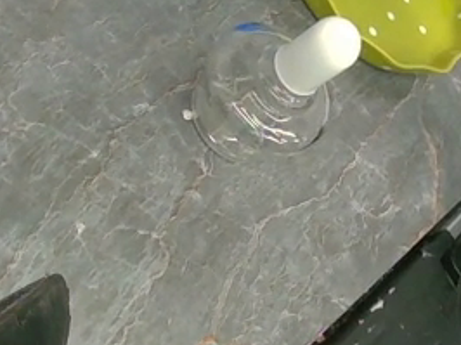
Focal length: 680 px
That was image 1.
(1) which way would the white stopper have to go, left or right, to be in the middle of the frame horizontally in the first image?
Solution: left
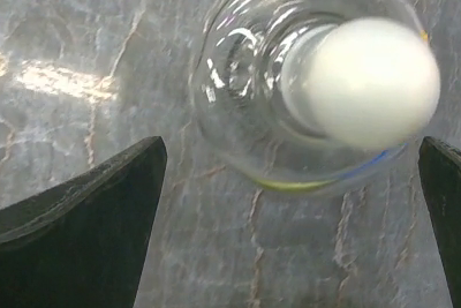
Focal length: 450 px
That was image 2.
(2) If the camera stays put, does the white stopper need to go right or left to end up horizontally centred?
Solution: left
